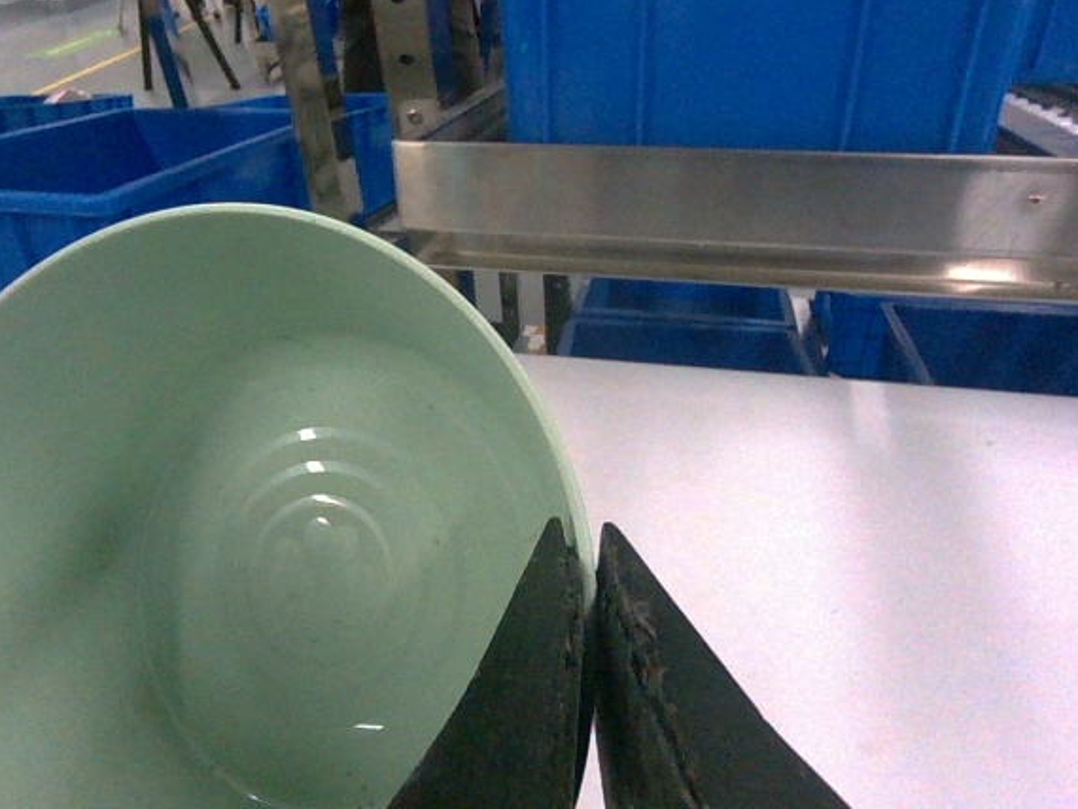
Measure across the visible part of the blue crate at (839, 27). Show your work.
Real size ≈ 32.5 cm
Edge pixels: (504, 27), (1025, 27)
Size in the image = 1025 − 504 = 521 px
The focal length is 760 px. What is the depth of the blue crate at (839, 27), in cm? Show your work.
Depth = focal length × real size ÷ size in the image = 760 × 32.5 ÷ 521 = 47.4 cm
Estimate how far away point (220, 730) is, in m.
0.147
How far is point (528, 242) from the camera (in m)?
0.592
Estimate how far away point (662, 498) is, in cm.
51.0
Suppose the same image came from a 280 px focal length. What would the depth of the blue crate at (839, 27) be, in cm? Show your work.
Depth = focal length × real size ÷ size in the image = 280 × 32.5 ÷ 521 = 17.5 cm
